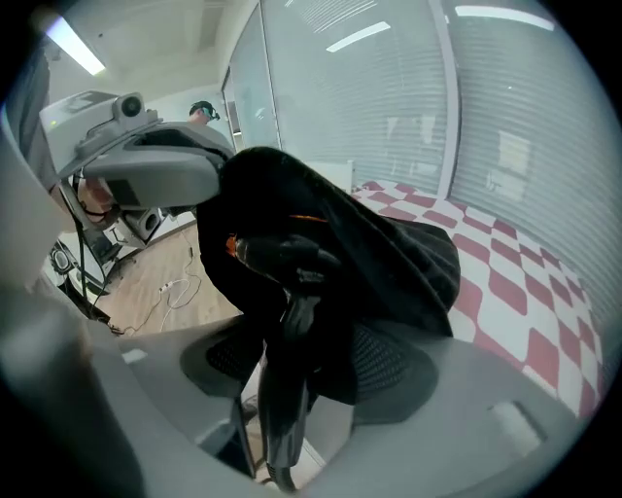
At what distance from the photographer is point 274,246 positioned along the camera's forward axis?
0.275 feet

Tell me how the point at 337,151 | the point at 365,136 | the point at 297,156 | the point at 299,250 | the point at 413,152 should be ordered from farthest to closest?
the point at 297,156 > the point at 337,151 > the point at 365,136 > the point at 413,152 > the point at 299,250

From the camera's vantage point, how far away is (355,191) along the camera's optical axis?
19.96 inches

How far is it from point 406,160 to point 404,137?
8.3cm

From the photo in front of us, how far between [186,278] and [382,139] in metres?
1.92

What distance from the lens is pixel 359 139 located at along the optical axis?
53.0 cm

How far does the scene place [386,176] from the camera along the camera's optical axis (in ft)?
1.72

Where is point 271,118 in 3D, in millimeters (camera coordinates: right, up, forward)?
(-279, 988, 928)

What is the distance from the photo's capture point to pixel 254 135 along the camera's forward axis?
4.336 feet

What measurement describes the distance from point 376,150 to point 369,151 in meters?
0.03

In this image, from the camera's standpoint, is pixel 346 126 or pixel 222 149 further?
pixel 346 126

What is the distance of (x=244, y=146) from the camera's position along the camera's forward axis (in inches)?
67.65

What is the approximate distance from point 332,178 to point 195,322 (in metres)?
1.36

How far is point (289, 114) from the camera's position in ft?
2.52

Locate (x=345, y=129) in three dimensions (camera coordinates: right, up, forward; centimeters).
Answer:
(17.3, 51.4, 55.3)

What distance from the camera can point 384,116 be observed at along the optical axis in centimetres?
39.6

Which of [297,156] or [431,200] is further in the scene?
[297,156]

